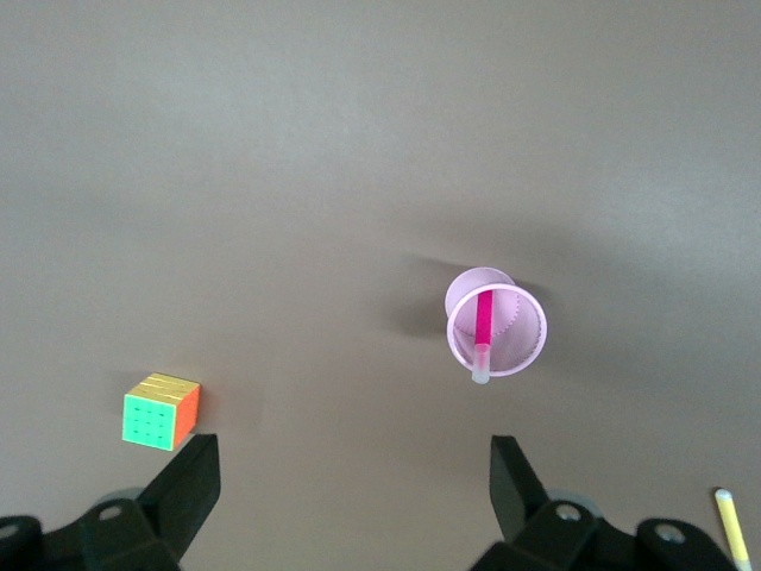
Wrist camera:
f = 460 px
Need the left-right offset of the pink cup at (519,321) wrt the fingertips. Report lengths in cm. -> Close to 15.5 cm right.
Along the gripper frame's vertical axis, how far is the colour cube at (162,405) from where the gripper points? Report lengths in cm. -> For the arm to point straight at the colour cube at (162,405), its up/down shift in gripper coordinates is 9.6 cm down.
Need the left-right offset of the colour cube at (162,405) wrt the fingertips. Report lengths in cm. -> Close to 23.8 cm left.
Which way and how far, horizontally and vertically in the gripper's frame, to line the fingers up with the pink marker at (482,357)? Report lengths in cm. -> Move the gripper 10.1 cm right and 2.4 cm down.
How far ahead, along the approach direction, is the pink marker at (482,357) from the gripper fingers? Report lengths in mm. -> Approximately 264 mm.
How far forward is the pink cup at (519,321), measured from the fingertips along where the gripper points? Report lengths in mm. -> 333 mm or so.
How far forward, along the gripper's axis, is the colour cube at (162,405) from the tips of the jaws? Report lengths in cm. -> About 34.0 cm, forward only.
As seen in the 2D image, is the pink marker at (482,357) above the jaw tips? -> Yes.
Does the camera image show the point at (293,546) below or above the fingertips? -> In the camera image, the point at (293,546) is below the fingertips.
